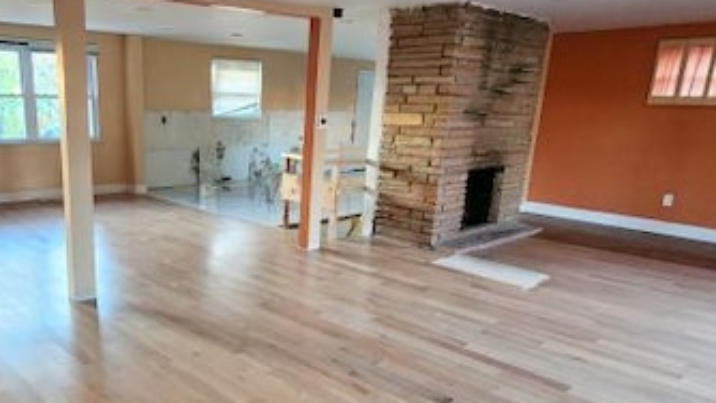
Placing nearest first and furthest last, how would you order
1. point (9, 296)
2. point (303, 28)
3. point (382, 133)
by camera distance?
1. point (9, 296)
2. point (382, 133)
3. point (303, 28)

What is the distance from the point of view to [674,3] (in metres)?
5.76

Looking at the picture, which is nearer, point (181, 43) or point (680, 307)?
point (680, 307)

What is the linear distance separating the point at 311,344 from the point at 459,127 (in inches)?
132

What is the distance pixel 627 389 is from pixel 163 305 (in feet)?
9.46

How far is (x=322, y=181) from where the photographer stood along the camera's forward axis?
596 centimetres

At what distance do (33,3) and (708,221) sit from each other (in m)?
7.75

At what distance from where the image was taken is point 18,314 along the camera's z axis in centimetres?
339

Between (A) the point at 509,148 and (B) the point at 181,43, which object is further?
(B) the point at 181,43

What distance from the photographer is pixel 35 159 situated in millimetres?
7168

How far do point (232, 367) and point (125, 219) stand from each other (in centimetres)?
414

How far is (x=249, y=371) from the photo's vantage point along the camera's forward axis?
2953mm

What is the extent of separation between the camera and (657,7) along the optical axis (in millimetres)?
6008

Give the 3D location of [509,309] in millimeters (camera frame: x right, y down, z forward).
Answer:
(1063, 825, 4374)

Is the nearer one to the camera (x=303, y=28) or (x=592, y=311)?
(x=592, y=311)

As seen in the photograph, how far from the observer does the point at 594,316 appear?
4.41 metres

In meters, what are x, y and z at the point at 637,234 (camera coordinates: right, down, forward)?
(3.21, 0.45, 7.48)

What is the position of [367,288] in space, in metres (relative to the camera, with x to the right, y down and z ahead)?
(0.04, 0.72, 4.60)

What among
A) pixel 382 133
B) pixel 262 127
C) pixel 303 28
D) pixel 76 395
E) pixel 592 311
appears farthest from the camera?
pixel 262 127

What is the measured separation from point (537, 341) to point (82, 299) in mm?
3162

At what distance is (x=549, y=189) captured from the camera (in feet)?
27.7

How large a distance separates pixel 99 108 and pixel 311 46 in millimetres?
3993

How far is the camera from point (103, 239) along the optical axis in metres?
5.45
